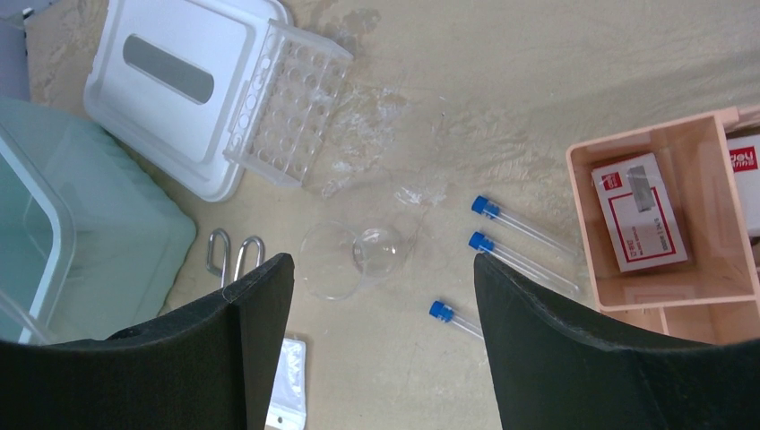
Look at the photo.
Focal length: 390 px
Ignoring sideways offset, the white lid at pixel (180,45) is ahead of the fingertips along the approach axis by 0.335 m.
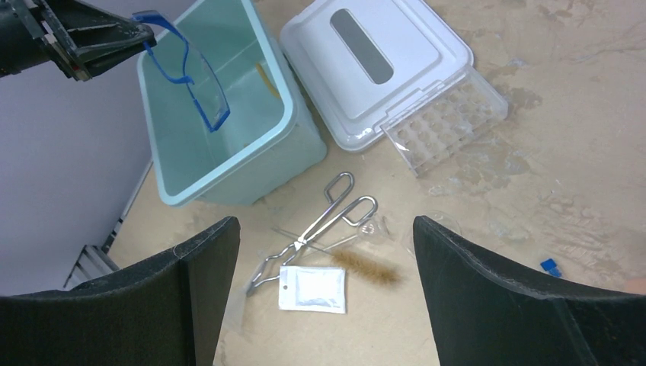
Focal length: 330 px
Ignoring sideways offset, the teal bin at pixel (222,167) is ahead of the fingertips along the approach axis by 0.176 m.
